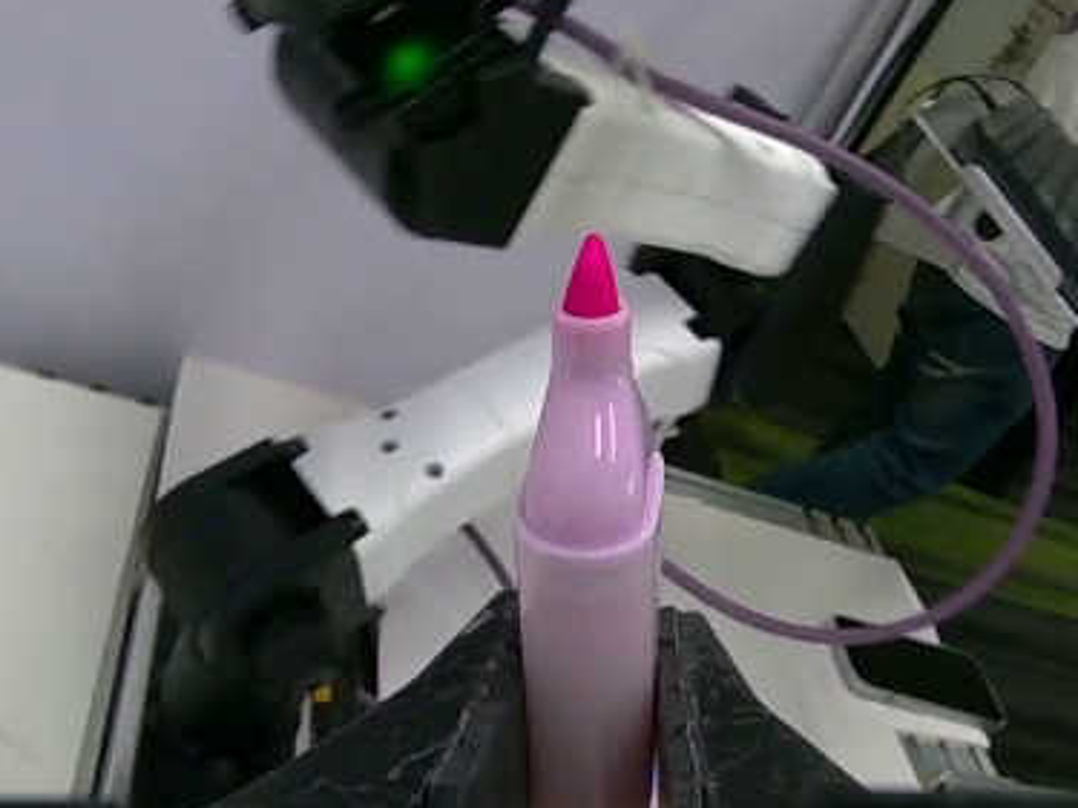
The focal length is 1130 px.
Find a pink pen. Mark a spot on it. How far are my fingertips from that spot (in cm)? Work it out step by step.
Where the fingertips would meet: at (594, 631), depth ≈ 14.9 cm
Pink pen: at (593, 478), depth ≈ 10.5 cm
Forward = object depth − fingertip depth = 10.5 − 14.9 = -4.4 cm
Right of the fingertips ≈ 0.2 cm
Down from the fingertips ≈ -1.9 cm
Straight-line distance = √(forward² + right² + down²) = √((-4.4)² + 0.2² + (-1.9)²) = 4.8 cm
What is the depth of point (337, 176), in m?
0.667
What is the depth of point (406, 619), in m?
0.647
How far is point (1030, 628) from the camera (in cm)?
294.2
